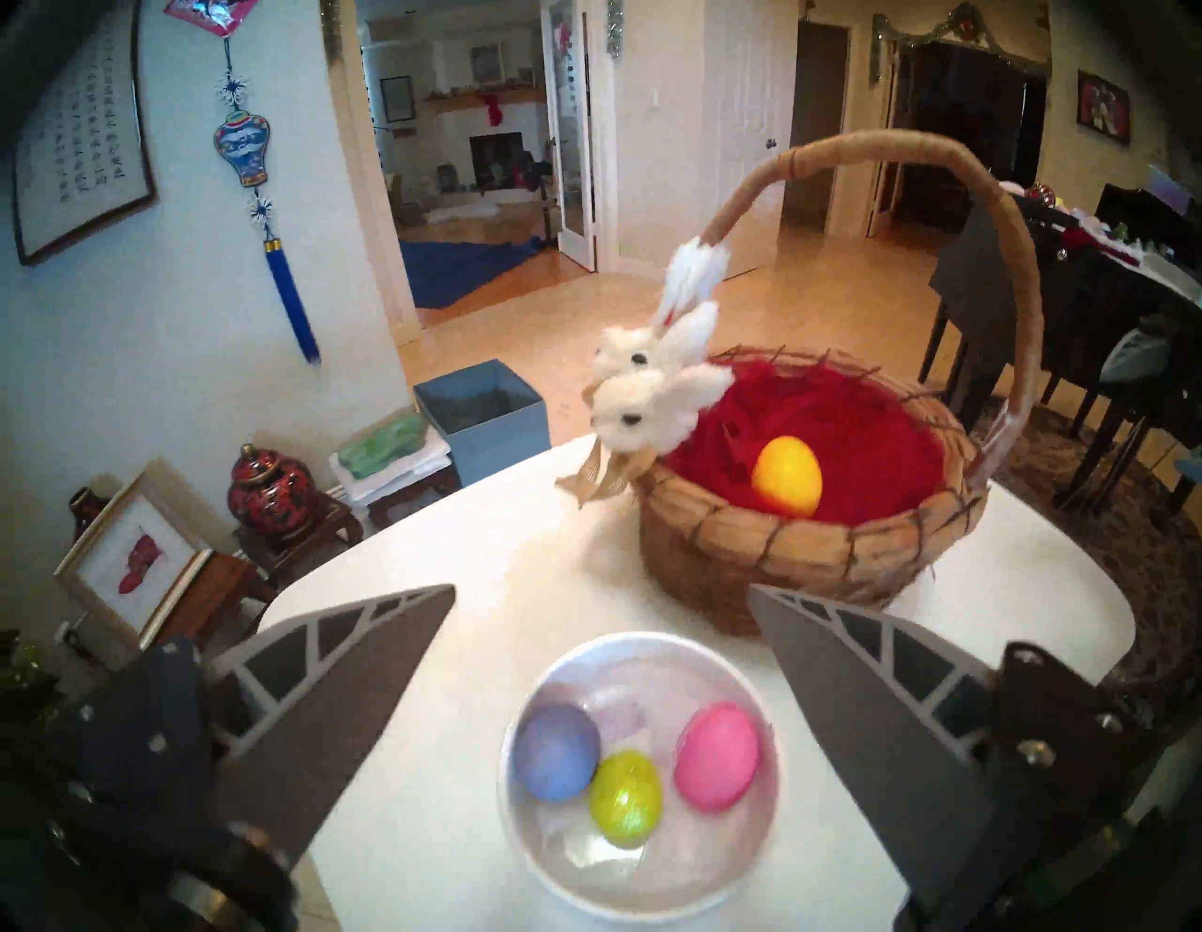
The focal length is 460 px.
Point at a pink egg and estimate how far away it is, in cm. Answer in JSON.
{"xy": [720, 742], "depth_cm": 20.6}
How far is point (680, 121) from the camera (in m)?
2.506
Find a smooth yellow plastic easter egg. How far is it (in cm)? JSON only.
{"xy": [786, 474], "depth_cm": 25.4}
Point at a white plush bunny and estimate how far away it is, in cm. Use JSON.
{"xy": [649, 406], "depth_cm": 24.3}
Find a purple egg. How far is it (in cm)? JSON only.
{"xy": [557, 745], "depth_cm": 20.4}
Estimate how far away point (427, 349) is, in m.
2.566
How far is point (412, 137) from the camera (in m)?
4.348
